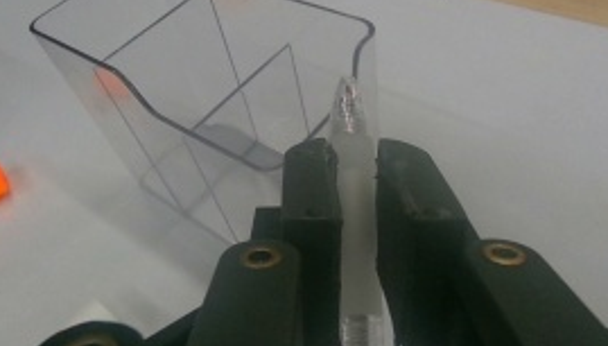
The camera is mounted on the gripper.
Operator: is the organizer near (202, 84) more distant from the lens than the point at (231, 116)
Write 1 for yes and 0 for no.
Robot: 1
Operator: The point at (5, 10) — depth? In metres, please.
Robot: Somewhere near 0.428 metres.
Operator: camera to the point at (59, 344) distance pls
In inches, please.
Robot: Approximately 2.3 inches.
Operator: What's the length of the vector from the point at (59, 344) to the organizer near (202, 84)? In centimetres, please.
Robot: They're about 18.4 centimetres apart.
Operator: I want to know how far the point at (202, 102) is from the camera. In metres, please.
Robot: Roughly 0.239 metres from the viewpoint.
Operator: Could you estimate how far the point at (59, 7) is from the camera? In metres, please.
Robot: 0.204 metres or so.
